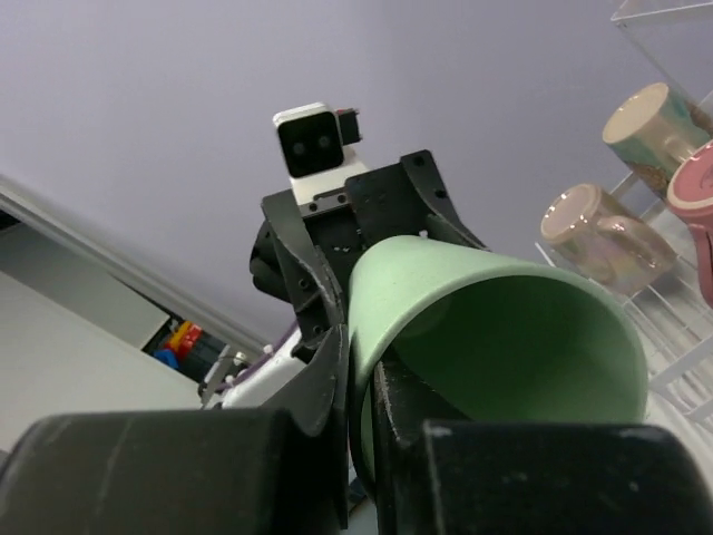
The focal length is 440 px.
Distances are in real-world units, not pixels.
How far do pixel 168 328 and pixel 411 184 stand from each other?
3.31 meters

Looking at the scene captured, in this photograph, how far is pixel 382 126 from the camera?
63.2 centimetres

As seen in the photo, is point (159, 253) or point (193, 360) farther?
point (193, 360)

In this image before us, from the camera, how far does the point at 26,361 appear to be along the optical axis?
259.2 cm

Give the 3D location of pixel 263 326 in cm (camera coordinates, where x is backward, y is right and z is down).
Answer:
(-81.6, -19.0, 9.6)

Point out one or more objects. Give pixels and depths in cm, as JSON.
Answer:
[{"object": "pink cup", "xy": [696, 190], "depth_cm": 34.5}]

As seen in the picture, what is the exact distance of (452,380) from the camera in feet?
0.61

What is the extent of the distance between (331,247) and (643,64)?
55.2 centimetres

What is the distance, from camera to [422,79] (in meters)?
0.60

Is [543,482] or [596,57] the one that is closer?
[543,482]

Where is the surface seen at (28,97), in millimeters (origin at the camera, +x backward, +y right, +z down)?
(-655, -510, -267)

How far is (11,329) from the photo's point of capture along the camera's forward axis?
266.1cm

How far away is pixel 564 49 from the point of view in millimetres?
569

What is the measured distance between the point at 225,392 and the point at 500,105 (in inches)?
20.82

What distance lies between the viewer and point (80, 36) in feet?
2.00

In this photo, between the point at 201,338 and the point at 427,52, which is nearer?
the point at 427,52

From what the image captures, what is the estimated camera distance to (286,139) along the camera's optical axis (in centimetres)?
28.7

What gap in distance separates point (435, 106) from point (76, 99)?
0.53m
